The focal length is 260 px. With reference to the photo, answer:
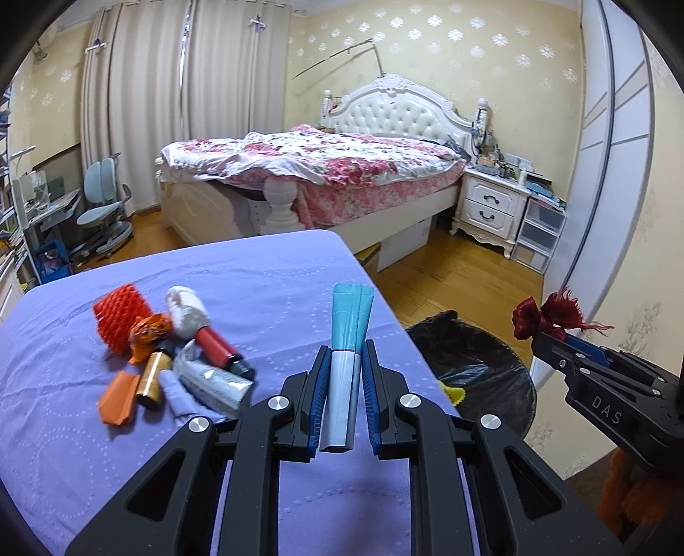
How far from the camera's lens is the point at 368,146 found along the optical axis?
4.412 feet

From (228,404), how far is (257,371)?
5.1 centimetres

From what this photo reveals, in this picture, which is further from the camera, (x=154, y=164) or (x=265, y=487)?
(x=154, y=164)

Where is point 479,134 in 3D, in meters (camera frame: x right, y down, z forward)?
(1.135, -1.282, 1.705)

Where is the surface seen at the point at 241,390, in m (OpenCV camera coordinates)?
(-0.073, 0.074, 0.168)

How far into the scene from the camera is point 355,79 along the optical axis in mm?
2245

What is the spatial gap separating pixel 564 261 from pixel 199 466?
1.661 meters

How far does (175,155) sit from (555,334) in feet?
6.261

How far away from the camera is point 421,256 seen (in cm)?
161.5

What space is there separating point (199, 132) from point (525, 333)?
10.199 feet

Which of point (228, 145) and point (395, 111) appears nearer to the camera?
point (228, 145)

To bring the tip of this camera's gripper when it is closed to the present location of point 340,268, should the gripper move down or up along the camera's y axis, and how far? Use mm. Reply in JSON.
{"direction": "up", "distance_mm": 60}

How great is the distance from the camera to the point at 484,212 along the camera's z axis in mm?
1693

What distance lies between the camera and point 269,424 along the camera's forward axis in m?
0.066

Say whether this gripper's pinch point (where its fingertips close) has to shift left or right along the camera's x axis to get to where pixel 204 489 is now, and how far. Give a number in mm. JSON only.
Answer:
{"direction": "left", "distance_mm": 35}

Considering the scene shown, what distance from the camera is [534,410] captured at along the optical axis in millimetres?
290

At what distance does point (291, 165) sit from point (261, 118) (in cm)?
278.9

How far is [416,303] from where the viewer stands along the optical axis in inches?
49.03

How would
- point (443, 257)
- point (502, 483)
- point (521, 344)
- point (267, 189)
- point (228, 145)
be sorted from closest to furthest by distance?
point (502, 483), point (267, 189), point (521, 344), point (228, 145), point (443, 257)

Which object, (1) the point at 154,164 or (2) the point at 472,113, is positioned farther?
(1) the point at 154,164

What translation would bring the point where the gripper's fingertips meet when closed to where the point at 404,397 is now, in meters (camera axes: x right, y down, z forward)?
(0.020, 0.001, -0.053)

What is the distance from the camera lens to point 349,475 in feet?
0.472

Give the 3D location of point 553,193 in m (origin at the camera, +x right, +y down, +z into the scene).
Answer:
(1.728, -0.777, 1.542)

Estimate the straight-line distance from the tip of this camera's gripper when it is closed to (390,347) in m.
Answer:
0.120

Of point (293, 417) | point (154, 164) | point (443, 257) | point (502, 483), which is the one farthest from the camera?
point (154, 164)

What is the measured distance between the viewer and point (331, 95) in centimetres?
252.1

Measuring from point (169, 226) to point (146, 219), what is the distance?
0.546 m
